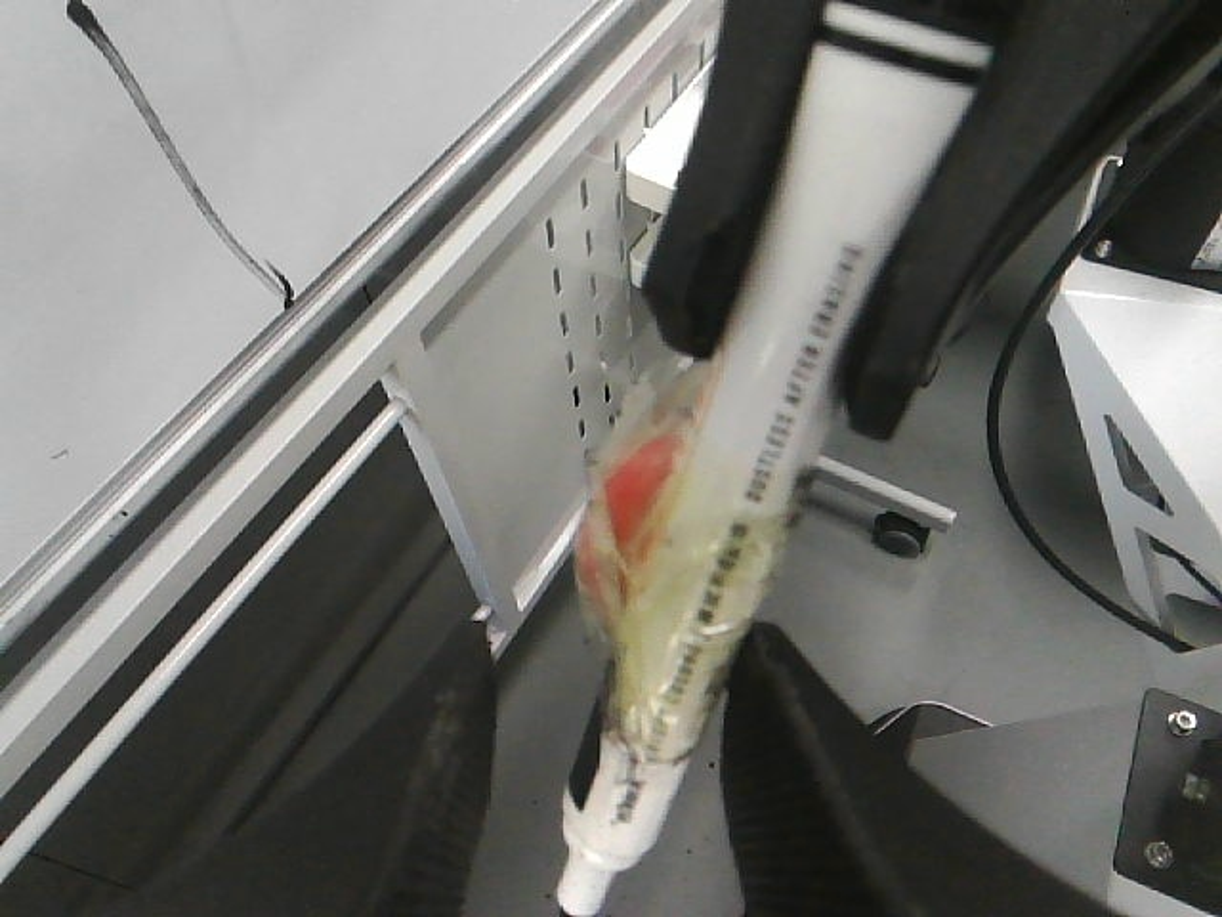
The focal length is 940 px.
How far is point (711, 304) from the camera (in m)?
0.093
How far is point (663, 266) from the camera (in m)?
0.093
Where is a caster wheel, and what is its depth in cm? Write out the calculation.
Location: (905, 539)
Endpoints: (875, 523), (922, 547)
Size in the image = √((922 - 875)² + (547 - 523)²) = 53 px
Actual size ≈ 6.5 cm
Distance = focal length · actual size / size in the image = 940 · 6.5 / 53 = 115.3 cm
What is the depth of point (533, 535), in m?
0.750
